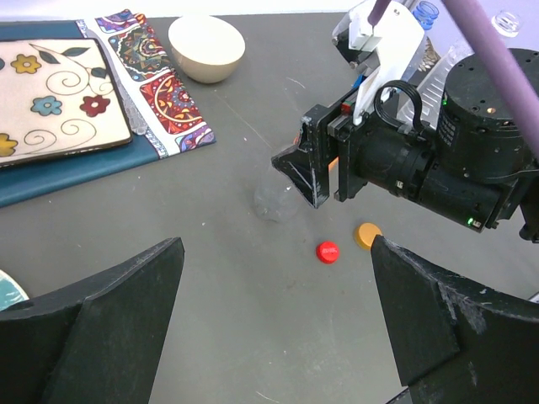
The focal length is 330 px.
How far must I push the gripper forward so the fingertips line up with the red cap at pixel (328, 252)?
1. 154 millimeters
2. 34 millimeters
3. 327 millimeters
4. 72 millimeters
1
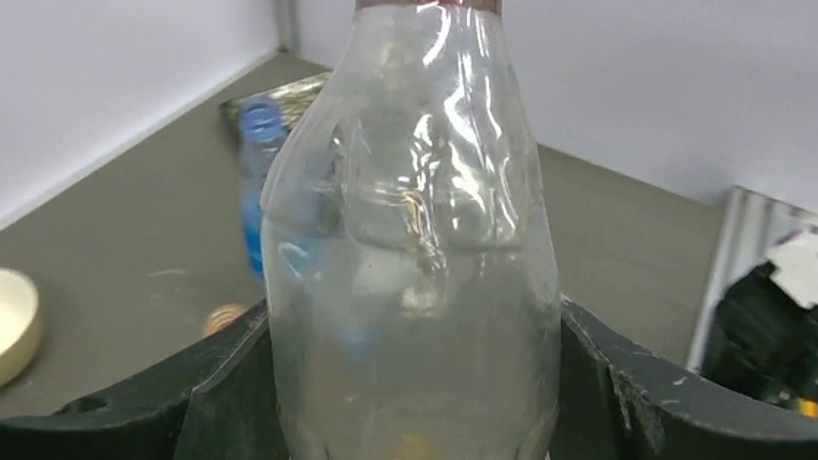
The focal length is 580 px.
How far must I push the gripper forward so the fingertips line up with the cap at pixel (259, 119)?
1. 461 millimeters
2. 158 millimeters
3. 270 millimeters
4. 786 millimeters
3
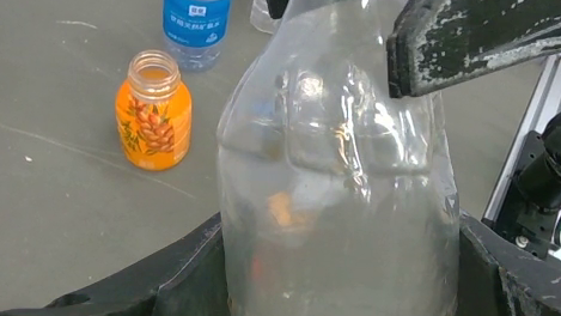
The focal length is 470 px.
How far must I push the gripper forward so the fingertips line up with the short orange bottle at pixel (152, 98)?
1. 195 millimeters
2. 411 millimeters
1
